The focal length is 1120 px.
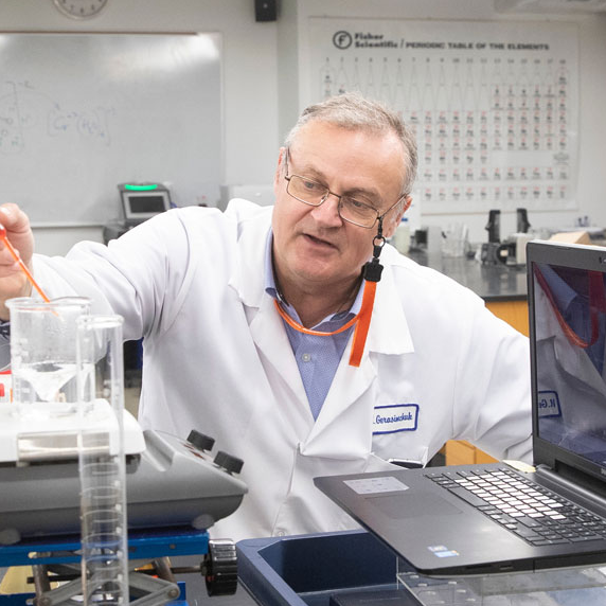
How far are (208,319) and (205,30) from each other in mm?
5111

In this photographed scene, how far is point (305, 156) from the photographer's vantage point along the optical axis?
1873 mm

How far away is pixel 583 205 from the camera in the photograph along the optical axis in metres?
7.36

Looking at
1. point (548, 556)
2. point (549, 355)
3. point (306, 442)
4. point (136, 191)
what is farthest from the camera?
point (136, 191)

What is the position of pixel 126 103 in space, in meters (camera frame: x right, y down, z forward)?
(-1.05, -1.19, 6.58)

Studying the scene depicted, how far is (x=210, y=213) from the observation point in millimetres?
2080

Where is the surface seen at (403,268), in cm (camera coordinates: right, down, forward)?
(18, -6, 207)

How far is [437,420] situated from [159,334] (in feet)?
1.69

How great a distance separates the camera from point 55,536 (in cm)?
97

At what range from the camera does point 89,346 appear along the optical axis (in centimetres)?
99

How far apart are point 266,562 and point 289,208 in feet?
2.47

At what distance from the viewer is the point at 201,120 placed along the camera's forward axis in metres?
6.77

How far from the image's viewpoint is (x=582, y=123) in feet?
23.8

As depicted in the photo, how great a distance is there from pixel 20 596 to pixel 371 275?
97 centimetres

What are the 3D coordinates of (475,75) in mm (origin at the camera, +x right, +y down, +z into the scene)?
(1074, -1425, 7035)

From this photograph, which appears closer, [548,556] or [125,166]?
[548,556]

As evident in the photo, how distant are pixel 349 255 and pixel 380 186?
13 cm

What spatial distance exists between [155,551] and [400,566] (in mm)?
361

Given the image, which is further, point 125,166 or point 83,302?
point 125,166

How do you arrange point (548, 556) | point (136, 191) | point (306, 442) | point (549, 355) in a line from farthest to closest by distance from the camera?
point (136, 191)
point (306, 442)
point (549, 355)
point (548, 556)

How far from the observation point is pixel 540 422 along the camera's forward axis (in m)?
1.37

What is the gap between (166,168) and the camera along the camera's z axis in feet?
22.0

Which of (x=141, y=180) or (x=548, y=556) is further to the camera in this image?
(x=141, y=180)
